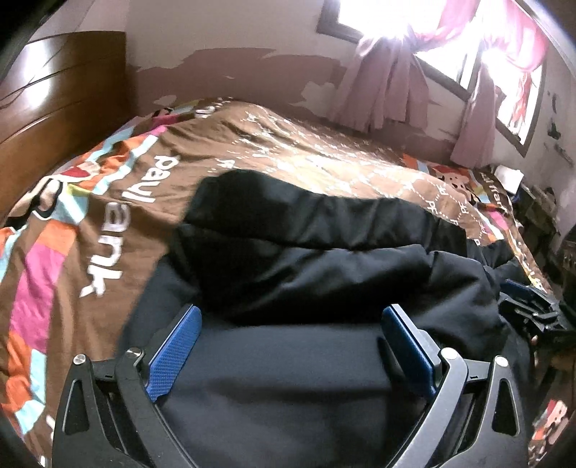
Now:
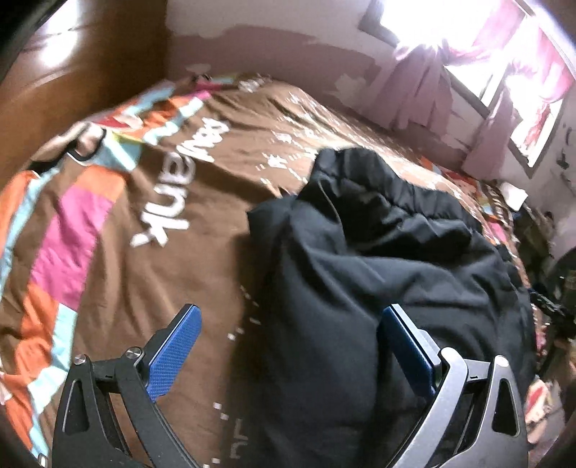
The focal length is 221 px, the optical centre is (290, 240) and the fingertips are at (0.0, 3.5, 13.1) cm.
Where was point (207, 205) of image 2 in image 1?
[135, 253]
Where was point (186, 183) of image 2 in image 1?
[122, 230]
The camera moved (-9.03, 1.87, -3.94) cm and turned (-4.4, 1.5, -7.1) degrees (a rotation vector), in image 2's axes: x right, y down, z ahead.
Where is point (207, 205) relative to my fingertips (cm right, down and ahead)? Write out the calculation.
Same point in image 1: (135, 253)
Lens distortion: too large to triangulate
Depth by eye ≈ 25.4 cm
Right of the camera ≈ -10.1 cm
Down from the camera ≈ -4.2 cm
Offset = (right, down, depth) - fingertips = (-10.1, -4.2, 25.4) - (0.0, 3.5, 13.1) = (-10.1, -7.7, 12.3) cm
If I closed now, would that point be between the fingertips? no
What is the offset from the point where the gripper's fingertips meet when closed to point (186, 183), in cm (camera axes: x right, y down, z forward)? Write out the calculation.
Same point in image 1: (122, 230)
Lens distortion: too large to triangulate
Depth by eye ≈ 27.2 cm
Right of the camera ≈ -14.3 cm
Down from the camera ≈ -7.9 cm
Offset = (right, down, depth) - fingertips = (-14.3, -7.9, 27.2) - (0.0, 3.5, 13.1) = (-14.3, -11.4, 14.1) cm
If I closed now, would that point be between the fingertips? no
